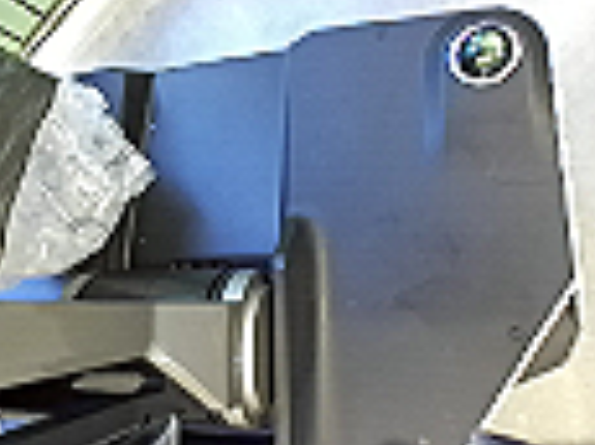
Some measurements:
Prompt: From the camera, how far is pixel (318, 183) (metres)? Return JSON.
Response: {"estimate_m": 0.431}

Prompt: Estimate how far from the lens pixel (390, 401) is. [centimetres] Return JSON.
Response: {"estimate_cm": 37.5}

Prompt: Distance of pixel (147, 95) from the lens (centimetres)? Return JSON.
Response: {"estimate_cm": 56.7}

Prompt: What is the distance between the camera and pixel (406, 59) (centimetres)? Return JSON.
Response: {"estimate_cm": 43.5}

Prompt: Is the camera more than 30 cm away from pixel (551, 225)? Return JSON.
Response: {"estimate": true}

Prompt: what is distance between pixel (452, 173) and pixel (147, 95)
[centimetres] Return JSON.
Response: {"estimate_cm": 37.3}

